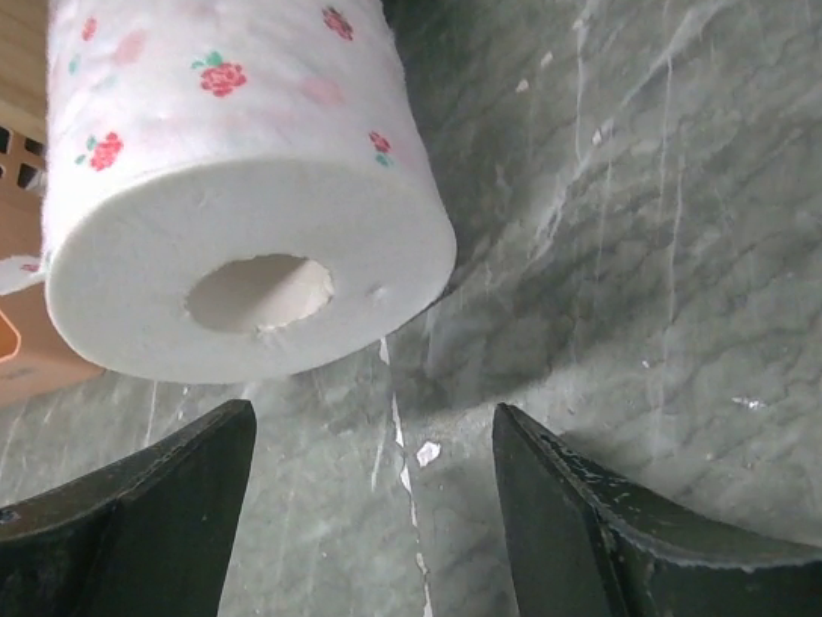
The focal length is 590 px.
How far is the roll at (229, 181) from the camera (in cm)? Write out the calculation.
Physical size ~ 8.6 cm
Edge pixels: (49, 181), (432, 181)
Size in the image = 432 - 49 = 383 px
Depth = focal length * physical size / size in the image = 590 * 8.6 / 383 = 13.2 cm
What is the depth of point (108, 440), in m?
0.280
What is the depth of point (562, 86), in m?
0.183
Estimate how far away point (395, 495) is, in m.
0.182
